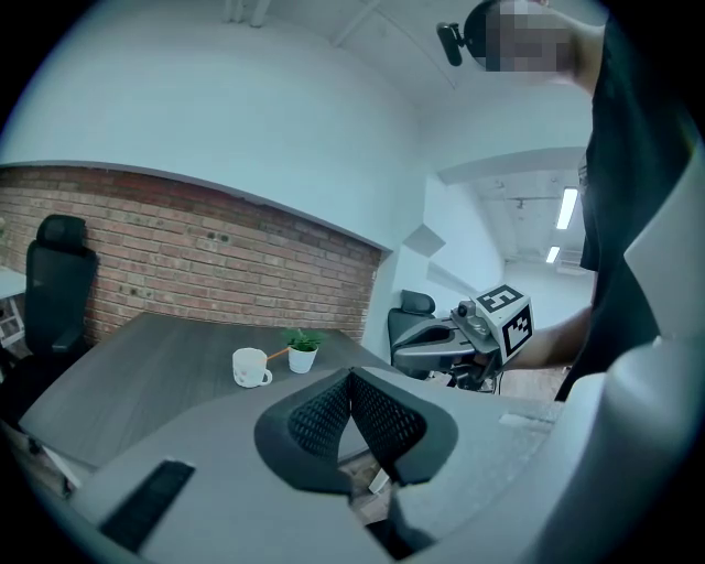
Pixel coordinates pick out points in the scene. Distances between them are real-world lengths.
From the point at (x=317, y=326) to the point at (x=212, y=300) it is 64 centimetres.
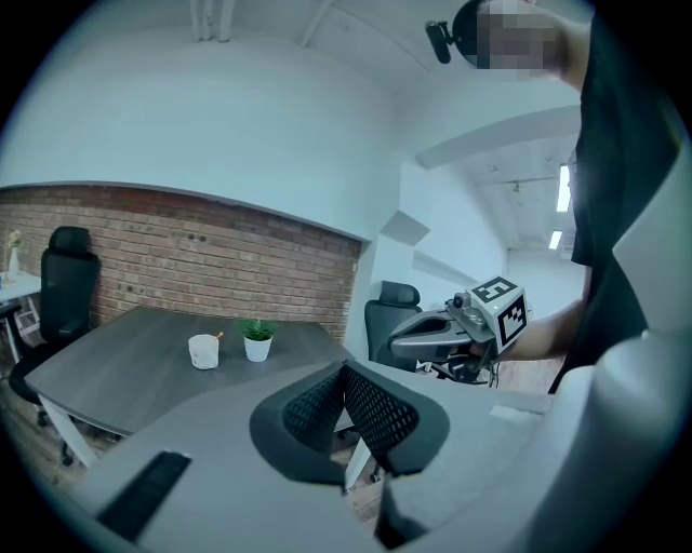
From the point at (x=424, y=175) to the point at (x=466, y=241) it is 143 centimetres.
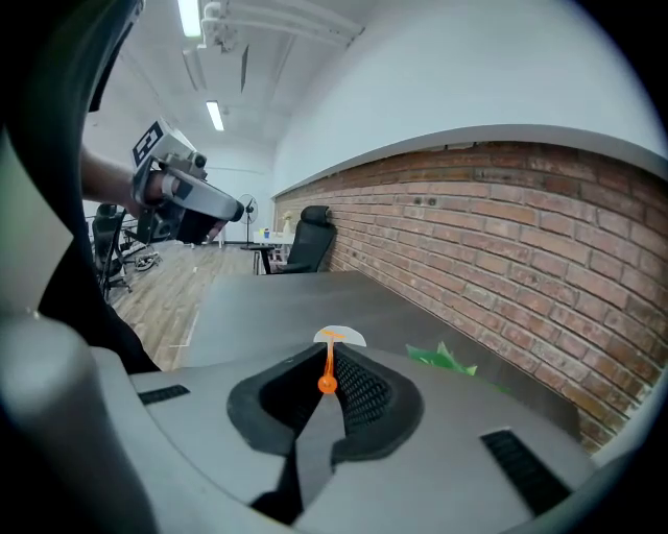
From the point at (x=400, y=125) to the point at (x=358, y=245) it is 66 centimetres.
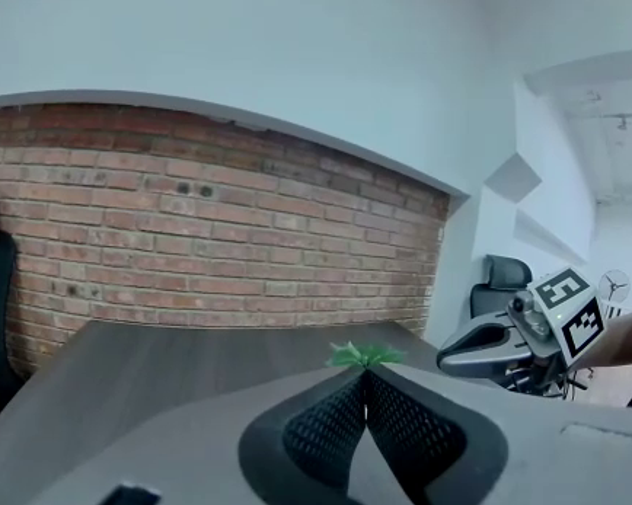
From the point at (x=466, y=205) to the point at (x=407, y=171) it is 39 centimetres.
